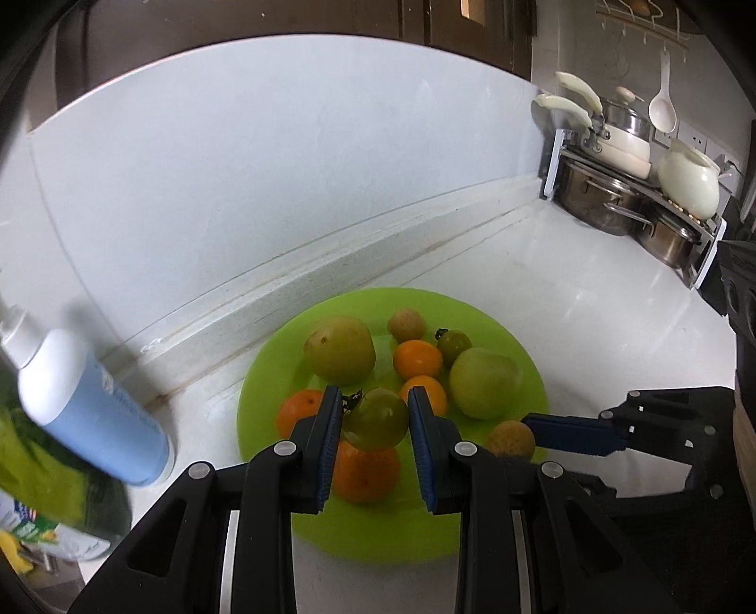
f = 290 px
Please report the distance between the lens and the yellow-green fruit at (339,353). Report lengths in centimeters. roughly 18.7 cm
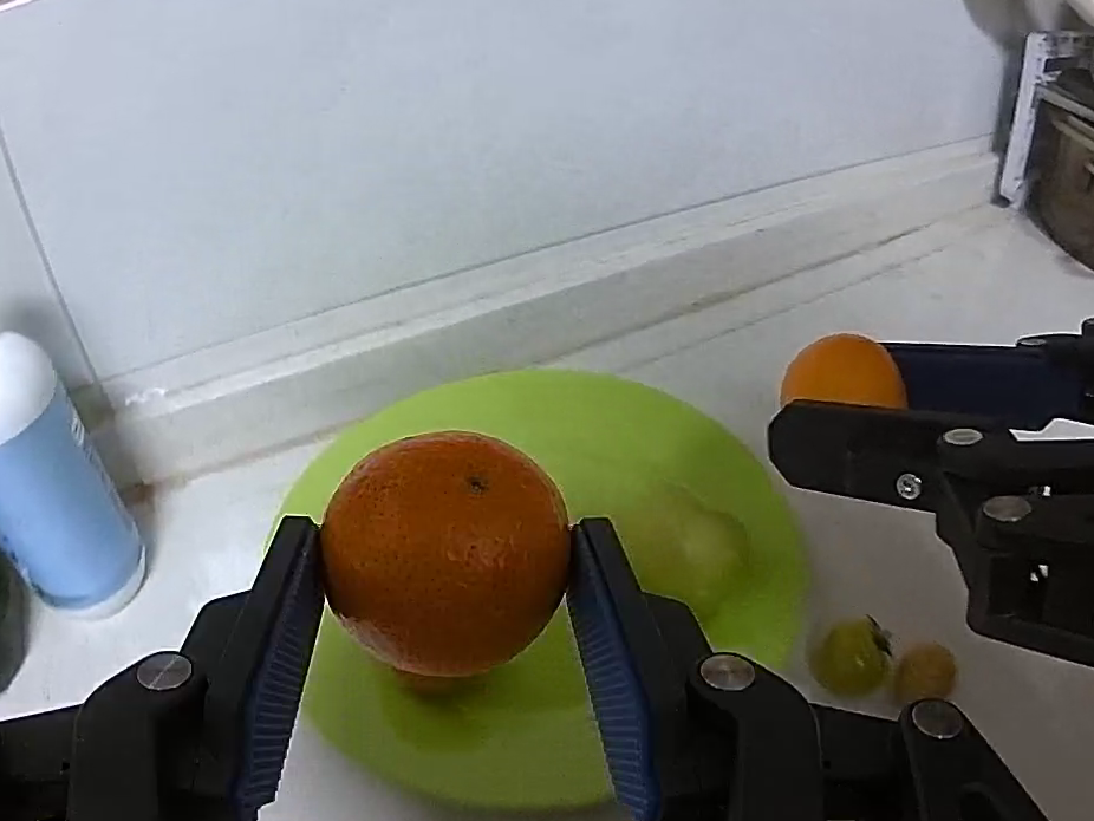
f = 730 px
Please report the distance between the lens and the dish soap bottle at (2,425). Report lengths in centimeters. roughly 22.6 cm
